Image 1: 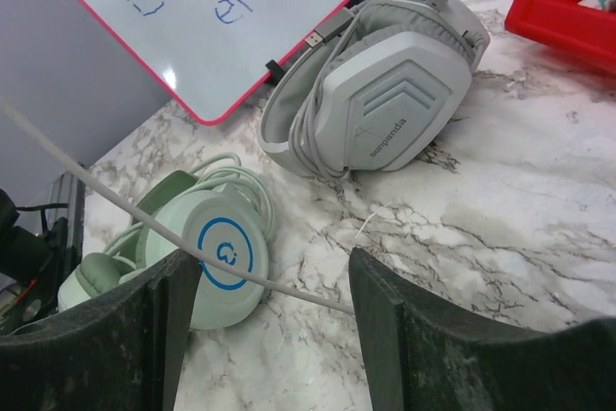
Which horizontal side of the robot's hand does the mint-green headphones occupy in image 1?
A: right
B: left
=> B
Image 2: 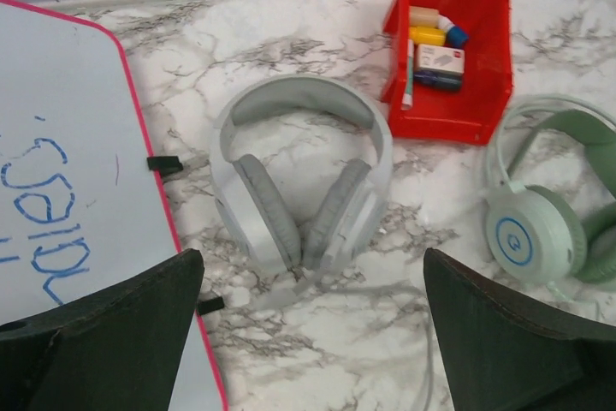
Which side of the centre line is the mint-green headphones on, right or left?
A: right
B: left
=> A
